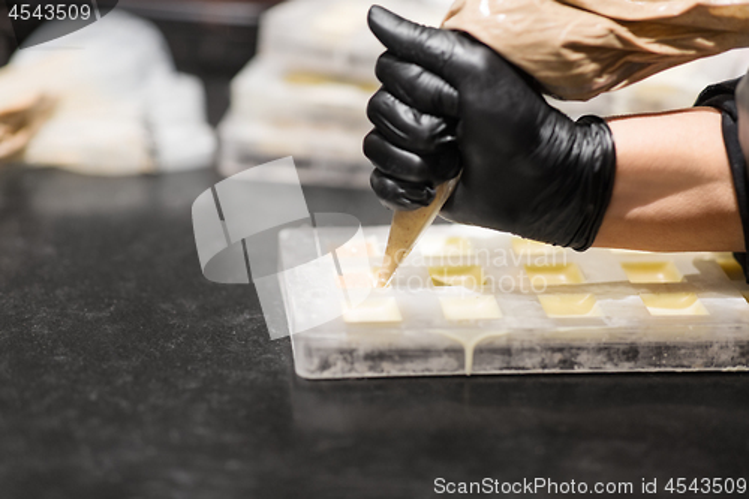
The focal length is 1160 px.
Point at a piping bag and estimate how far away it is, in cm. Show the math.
Position in the image: (411, 231)
Edge pixels: (378, 286), (457, 176)
Size in pixels = √((457 - 378)² + (286 - 176)²) = 135 px
Physical size ≈ 6.6 cm
Depth = focal length × physical size / size in pixels = 1160 × 6.6 / 135 = 56.7 cm
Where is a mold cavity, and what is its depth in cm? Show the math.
Position in the image: (673, 303)
Edge pixels: (640, 297), (706, 309)
Size in pixels = √((706 - 640)² + (309 - 297)²) = 67 px
Physical size ≈ 3.3 cm
Depth = focal length × physical size / size in pixels = 1160 × 3.3 / 67 = 57.1 cm
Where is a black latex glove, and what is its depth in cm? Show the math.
Position in the image: (481, 138)
Edge pixels: (376, 69), (601, 219)
Size in pixels = √((601 - 376)² + (219 - 69)²) = 270 px
Physical size ≈ 12.5 cm
Depth = focal length × physical size / size in pixels = 1160 × 12.5 / 270 = 53.7 cm
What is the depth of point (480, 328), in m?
0.543
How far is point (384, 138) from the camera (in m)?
0.540
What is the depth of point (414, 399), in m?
0.532
